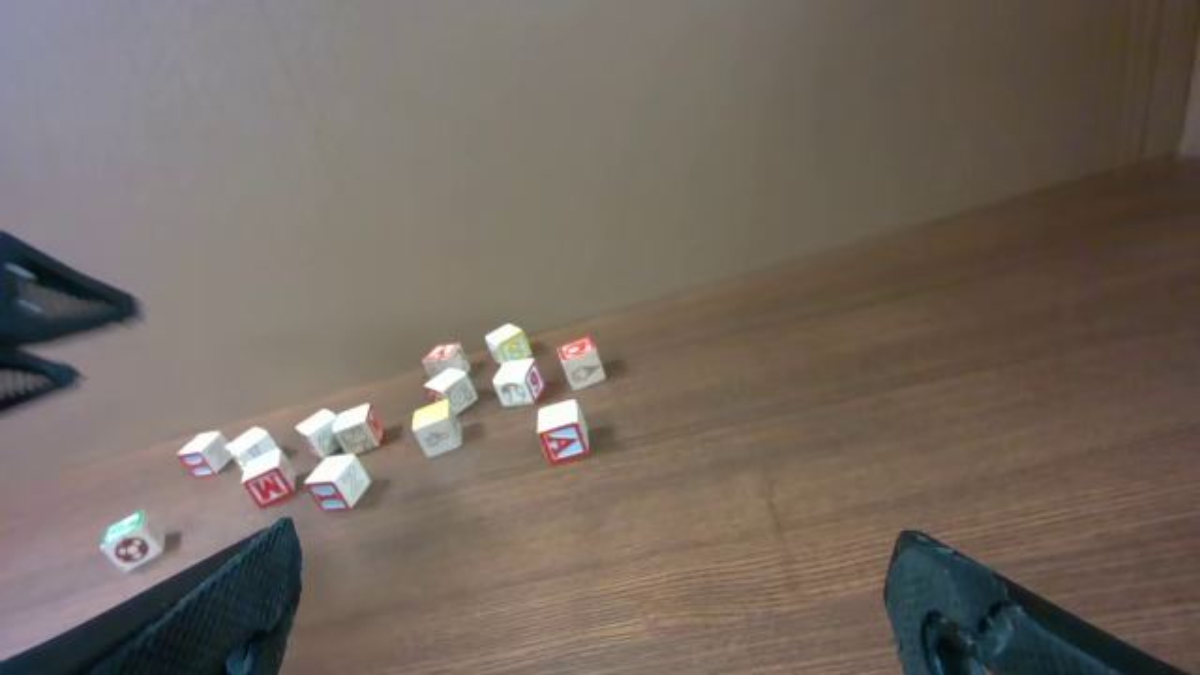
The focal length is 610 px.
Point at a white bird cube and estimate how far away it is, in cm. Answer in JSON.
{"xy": [340, 480], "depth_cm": 45.1}
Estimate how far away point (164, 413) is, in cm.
68.0
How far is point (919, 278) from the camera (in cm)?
50.9
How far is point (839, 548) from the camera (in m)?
0.300
